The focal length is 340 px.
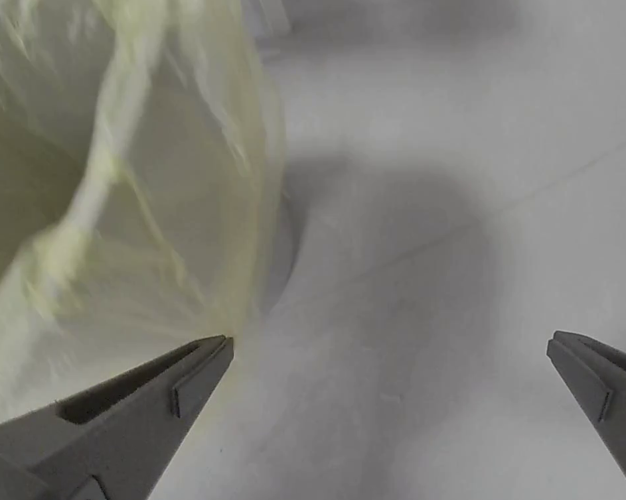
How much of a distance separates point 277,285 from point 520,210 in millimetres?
220

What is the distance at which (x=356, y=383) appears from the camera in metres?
0.27

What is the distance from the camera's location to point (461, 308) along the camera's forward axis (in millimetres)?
261

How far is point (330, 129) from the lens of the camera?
0.32 metres

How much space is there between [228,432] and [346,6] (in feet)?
1.51

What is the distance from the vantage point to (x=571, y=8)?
0.28 meters

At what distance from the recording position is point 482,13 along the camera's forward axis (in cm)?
30.6

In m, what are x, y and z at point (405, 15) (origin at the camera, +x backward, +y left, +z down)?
(-0.327, -0.099, -0.270)

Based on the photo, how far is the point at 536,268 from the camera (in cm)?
25.1

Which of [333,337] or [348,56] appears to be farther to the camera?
[348,56]

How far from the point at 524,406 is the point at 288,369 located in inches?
7.45

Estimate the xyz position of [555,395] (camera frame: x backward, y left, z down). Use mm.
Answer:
(-230, -184, 128)

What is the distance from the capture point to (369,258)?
0.29 metres

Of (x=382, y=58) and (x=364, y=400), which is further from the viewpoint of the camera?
(x=382, y=58)

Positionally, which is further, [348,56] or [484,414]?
[348,56]

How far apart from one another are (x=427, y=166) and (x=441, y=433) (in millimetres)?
224

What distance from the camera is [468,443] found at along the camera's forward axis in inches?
9.51

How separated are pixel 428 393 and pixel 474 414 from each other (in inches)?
1.58

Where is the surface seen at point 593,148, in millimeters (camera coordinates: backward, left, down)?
(-253, -271, -88)

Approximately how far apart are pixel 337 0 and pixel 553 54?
272 millimetres

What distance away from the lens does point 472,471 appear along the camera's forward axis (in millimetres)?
236
